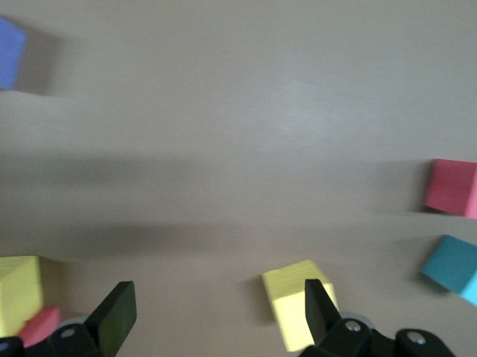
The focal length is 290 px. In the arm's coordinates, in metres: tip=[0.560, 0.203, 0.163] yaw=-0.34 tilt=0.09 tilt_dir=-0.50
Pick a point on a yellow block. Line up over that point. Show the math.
Yellow block: pixel (20, 284)
Going straight down, the gripper lands at: (215, 213)
Error right in the image ~ -0.198 m
Error up in the image ~ -0.061 m
Image right, in the arm's axes = (cos(yaw), sin(yaw)) = (cos(-0.34), sin(-0.34)) = (0.943, -0.333)
Image up, in the arm's axes = (-sin(yaw), cos(yaw)) = (0.333, 0.943)
Move = error right * image right + error up * image up = -0.198 * (0.943, -0.333) + (-0.061) * (0.333, 0.943) = (-0.207, 0.008) m
Target = tip + move = (0.560, 0.203) + (-0.207, 0.008) = (0.353, 0.211) m
Length of the move = sqrt((-0.207)**2 + 0.008**2) = 0.207 m
Lined up already (within 0.02 m)? 0.207 >= 0.02, so no
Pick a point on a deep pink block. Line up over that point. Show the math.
Deep pink block: pixel (452, 186)
Going straight down, the gripper lands at: (215, 213)
Error right in the image ~ 0.265 m
Error up in the image ~ 0.029 m
Image right, in the arm's axes = (cos(yaw), sin(yaw)) = (cos(-0.34), sin(-0.34)) = (0.943, -0.333)
Image up, in the arm's axes = (-sin(yaw), cos(yaw)) = (0.333, 0.943)
Move = error right * image right + error up * image up = 0.265 * (0.943, -0.333) + 0.029 * (0.333, 0.943) = (0.260, -0.061) m
Target = tip + move = (0.560, 0.203) + (0.260, -0.061) = (0.820, 0.142) m
Length of the move = sqrt(0.260**2 + (-0.061)**2) = 0.267 m
Lined up already (within 0.02 m)? 0.267 >= 0.02, so no
